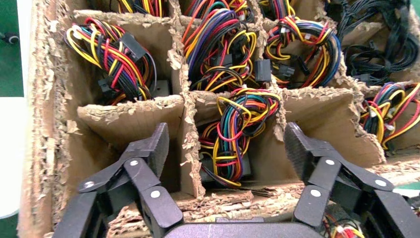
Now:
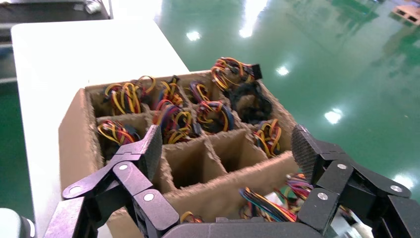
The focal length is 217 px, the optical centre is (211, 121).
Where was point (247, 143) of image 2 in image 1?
[346, 115]
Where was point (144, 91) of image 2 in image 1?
out of view
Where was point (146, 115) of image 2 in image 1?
[173, 24]
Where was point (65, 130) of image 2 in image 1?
hidden
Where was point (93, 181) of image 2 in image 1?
on the gripper
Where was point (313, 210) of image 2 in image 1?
on the gripper
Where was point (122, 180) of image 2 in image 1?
on the gripper
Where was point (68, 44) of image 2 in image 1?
out of view
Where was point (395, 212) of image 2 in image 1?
on the gripper
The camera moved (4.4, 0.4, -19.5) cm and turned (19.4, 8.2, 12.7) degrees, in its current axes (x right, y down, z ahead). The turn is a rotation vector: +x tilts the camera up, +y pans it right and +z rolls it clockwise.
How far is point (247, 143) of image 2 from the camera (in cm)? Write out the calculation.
Same point in image 1: (346, 115)
Lens distortion: small
Without the rotation = (346, 115) rotated by (-19.4, -8.2, -12.7) degrees = (313, 162)
Disparity in x = 313 − 247 = 66 px
Pixels from centre = 313 − 211 = 102 px
Depth = (focal length × move right − pixels from centre × move ahead) / disparity = (217 × 4.4 − 102 × (-19.5)) / 66 = (954.8 − (-1989)) / 66 = 2943.8 / 66 = 44.6 cm
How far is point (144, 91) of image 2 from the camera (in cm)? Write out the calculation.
Same point in image 1: out of view, so can't triangulate
Estimated depth ≈ 40.5 cm
